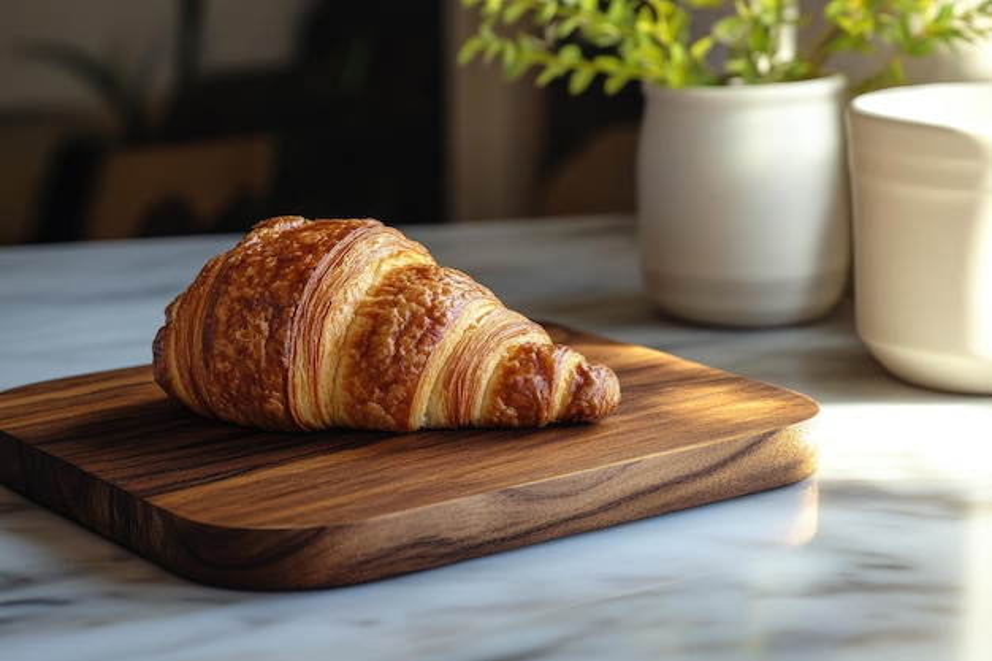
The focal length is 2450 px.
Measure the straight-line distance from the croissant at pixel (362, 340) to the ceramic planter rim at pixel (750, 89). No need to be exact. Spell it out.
ten inches

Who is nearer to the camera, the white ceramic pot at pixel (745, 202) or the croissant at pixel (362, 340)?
the croissant

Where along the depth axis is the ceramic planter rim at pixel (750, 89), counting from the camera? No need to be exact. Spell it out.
forty inches

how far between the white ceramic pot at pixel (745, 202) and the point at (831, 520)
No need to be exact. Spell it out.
nine inches

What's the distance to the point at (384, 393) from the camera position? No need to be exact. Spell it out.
thirty-three inches

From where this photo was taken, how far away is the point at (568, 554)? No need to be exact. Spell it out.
thirty-one inches

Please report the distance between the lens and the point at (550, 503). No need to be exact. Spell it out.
thirty-one inches

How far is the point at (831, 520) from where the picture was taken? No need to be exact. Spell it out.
thirty-two inches

